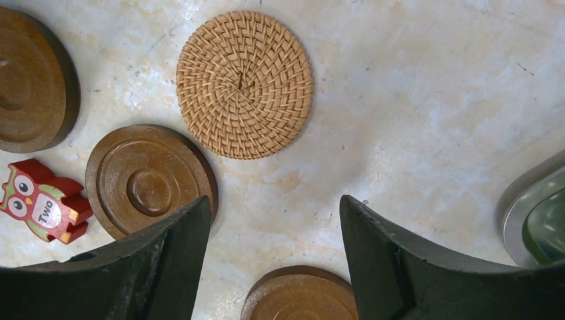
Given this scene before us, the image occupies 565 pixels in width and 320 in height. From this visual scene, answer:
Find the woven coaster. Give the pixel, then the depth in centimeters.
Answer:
(244, 83), 19.5 centimeters

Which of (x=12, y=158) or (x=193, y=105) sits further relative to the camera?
(x=12, y=158)

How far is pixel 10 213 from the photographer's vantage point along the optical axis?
0.242 metres

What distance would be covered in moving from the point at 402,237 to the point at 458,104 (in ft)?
0.442

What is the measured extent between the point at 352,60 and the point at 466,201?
0.125 m

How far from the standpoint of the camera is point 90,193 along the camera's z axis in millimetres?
232

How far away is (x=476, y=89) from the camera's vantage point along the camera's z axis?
7.08 inches

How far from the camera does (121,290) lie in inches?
2.56

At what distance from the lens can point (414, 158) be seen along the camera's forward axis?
0.645 ft

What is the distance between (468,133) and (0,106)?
0.351m

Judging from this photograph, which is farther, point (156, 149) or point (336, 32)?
point (156, 149)

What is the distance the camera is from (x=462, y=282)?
0.051m

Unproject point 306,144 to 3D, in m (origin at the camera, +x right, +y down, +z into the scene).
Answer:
(0.017, -0.013, 0.206)

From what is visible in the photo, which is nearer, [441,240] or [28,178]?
[441,240]

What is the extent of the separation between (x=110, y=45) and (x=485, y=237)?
1.001 ft

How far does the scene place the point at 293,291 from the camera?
0.228 metres

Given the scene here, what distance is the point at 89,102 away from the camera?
8.83 inches

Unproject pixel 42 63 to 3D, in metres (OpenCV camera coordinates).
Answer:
(-0.178, -0.073, 0.211)
